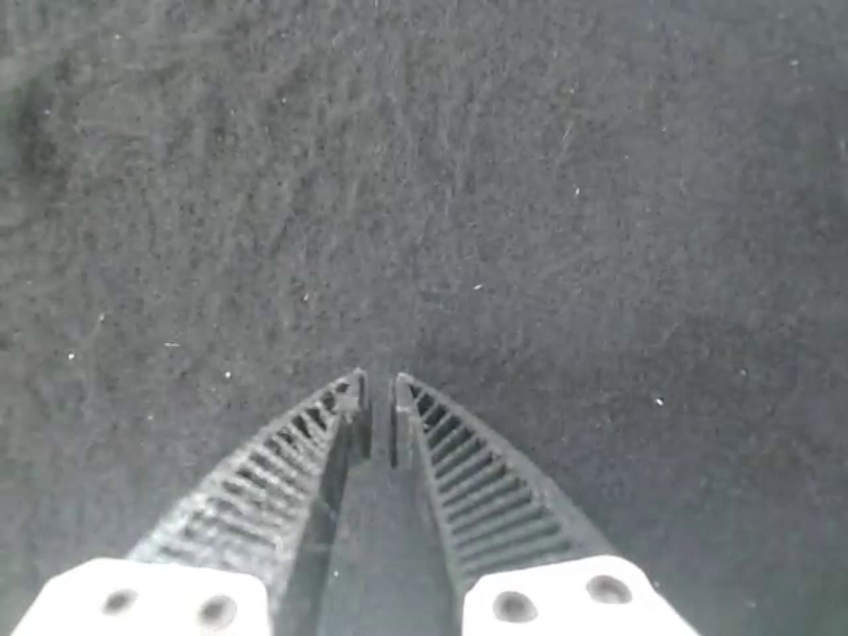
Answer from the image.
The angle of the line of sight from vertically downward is 5°.
